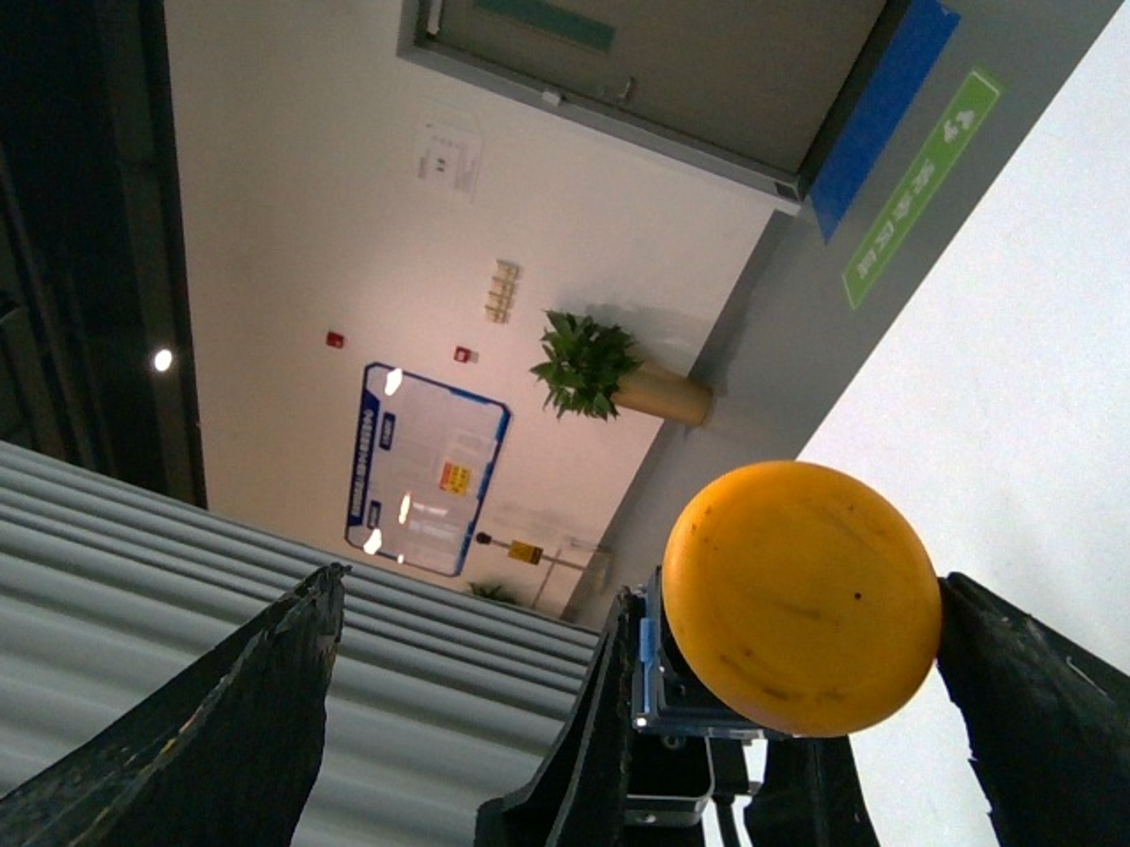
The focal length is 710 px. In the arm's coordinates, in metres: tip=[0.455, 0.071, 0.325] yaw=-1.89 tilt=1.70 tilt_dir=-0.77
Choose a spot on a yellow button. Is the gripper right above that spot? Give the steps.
Yellow button: pixel (806, 599)
Where the gripper would land: (657, 601)
Error right in the picture ~ 0.009 m
Error up in the picture ~ -0.011 m
Picture right, in the arm's axes = (cos(yaw), sin(yaw)) = (cos(-1.89), sin(-1.89)) = (-0.314, -0.949)
Picture up, in the arm's axes = (-sin(yaw), cos(yaw)) = (0.949, -0.314)
Move = error right * picture right + error up * picture up = 0.009 * (-0.314, -0.949) + (-0.011) * (0.949, -0.314) = (-0.013, -0.005) m
New position = tip + move = (0.455, 0.071) + (-0.013, -0.005) = (0.442, 0.066) m
Distance to move = sqrt((-0.013)**2 + (-0.005)**2) = 0.014 m
Lined up (within 0.02 m)? 0.014 < 0.02, so yes
